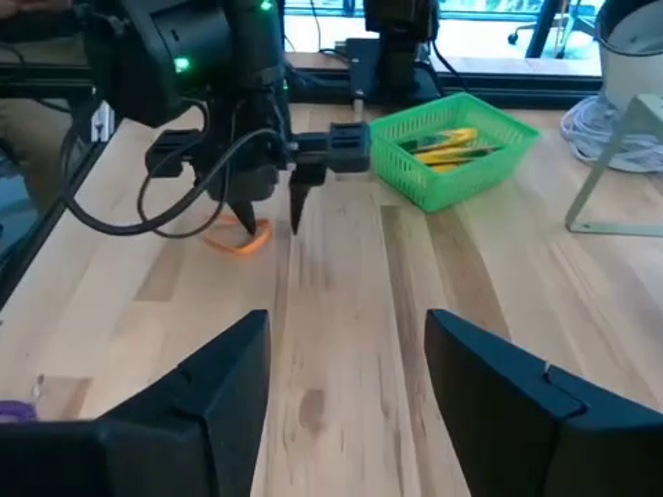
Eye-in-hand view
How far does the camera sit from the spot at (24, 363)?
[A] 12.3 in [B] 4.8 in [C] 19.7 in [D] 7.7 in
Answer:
[A] 12.3 in
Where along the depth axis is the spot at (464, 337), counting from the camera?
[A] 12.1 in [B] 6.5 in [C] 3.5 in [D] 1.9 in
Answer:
[C] 3.5 in
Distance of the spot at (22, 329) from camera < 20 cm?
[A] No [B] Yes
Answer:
[A] No
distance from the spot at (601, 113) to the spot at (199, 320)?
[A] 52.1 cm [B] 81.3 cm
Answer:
[A] 52.1 cm
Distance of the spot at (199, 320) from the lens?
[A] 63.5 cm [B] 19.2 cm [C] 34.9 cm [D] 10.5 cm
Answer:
[C] 34.9 cm
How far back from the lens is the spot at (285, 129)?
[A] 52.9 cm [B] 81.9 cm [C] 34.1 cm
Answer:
[C] 34.1 cm
